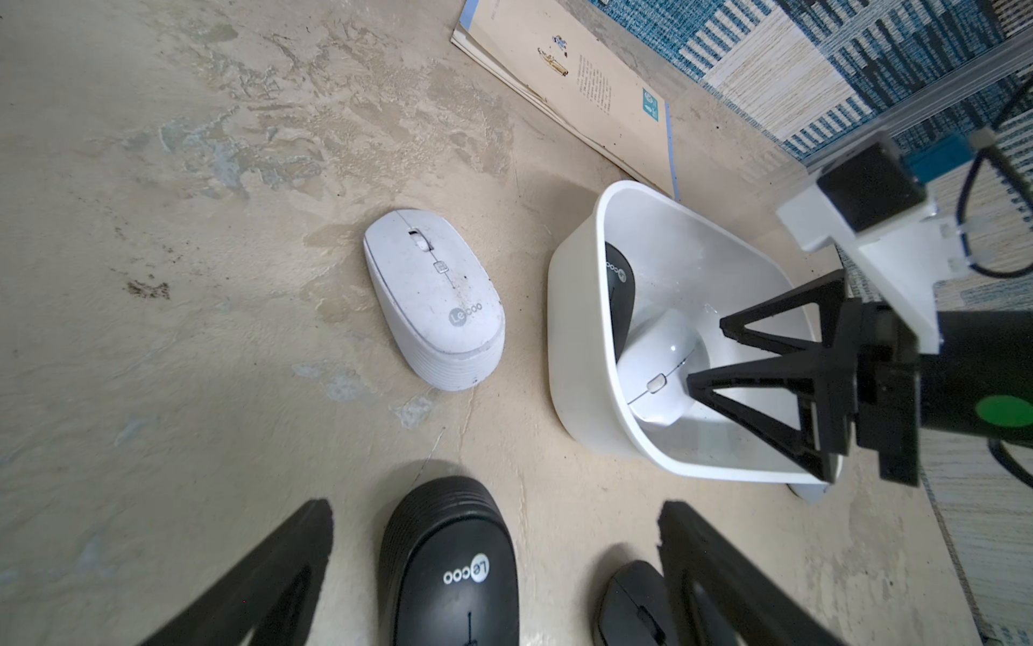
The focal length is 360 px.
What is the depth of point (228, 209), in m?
0.169
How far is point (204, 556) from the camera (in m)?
0.130
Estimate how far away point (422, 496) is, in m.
0.160
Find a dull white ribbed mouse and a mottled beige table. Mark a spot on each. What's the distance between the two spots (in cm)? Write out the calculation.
Dull white ribbed mouse: at (434, 297), depth ~ 17.7 cm
Mottled beige table: at (168, 281), depth ~ 14.9 cm
Gap in the image plane ~ 10.5 cm
Depth gap = 17.7 - 14.9 = 2.8 cm
Total distance = sqrt(gap in the image plane**2 + depth gap**2) = sqrt(10.5**2 + 2.8**2) = 10.9 cm
